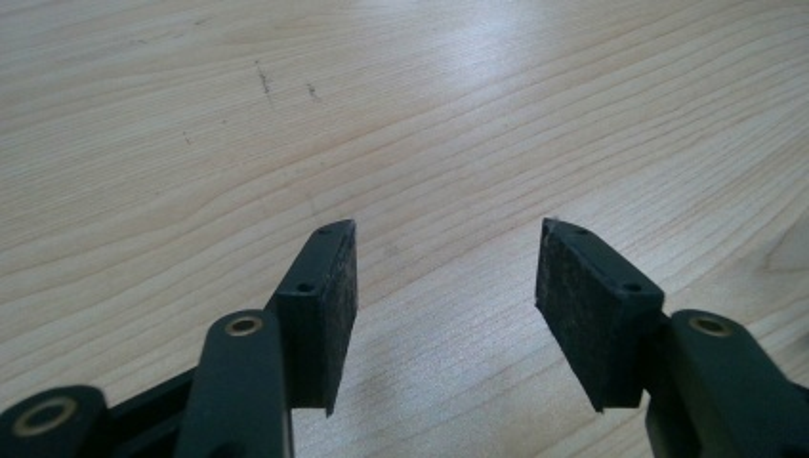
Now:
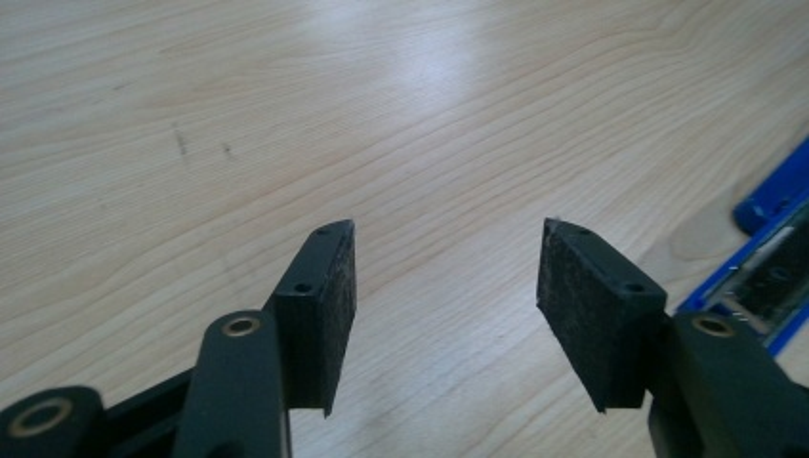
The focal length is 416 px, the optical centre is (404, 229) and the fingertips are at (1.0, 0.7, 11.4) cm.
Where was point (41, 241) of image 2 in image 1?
[129, 171]
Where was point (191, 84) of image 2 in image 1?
[273, 22]
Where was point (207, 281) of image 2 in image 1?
[294, 223]
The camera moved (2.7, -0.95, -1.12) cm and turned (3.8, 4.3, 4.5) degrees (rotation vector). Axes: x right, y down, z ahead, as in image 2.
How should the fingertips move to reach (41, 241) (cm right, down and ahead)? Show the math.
In image 1: (129, 171)
Lens distortion: small
Without the rotation = (129, 171) rotated by (-3.8, -4.3, -4.5) degrees = (81, 220)
Disparity in x = 81 − 41 = 40 px
Pixels from centre = 81 − 404 = -323 px
Depth = (focal length × move right − pixels from centre × move ahead) / disparity = (416 × 2.7 − (-323) × (-1.12)) / 40 = (1123.2 − 361.76) / 40 = 761.44 / 40 = 19.0 cm
Right of the camera ≈ -16.8 cm
Down from the camera ≈ 0.6 cm
From the fingertips = (right, down, depth) − fingertips = (-16.8, 0.6, 19.0) − (1.0, 0.7, 11.4) = (-17.8, -0.1, 7.6) cm
Is that point where the fingertips would close? no
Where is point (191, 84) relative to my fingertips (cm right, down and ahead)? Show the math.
In image 1: (273, 22)
Lens distortion: small
Without the rotation = (273, 22) rotated by (-3.8, -4.3, -4.5) degrees = (227, 62)
Disparity in x = 227 − 191 = 36 px
Pixels from centre = 227 − 404 = -177 px
Depth = (focal length × move right − pixels from centre × move ahead) / disparity = (416 × 2.7 − (-177) × (-1.12)) / 36 = (1123.2 − 198.24) / 36 = 924.96 / 36 = 25.7 cm
Right of the camera ≈ -13.4 cm
Down from the camera ≈ -9.0 cm
From the fingertips = (right, down, depth) − fingertips = (-13.4, -9.0, 25.7) − (1.0, 0.7, 11.4) = (-14.4, -9.7, 14.3) cm
Is that point where the fingertips would close? no
